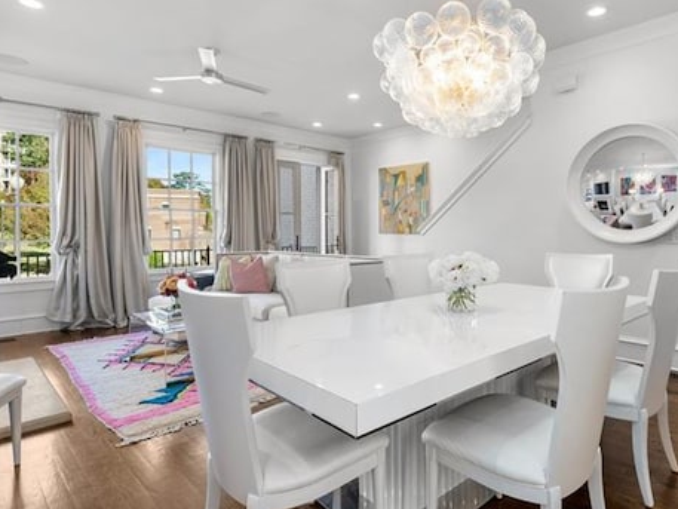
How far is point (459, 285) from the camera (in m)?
2.029
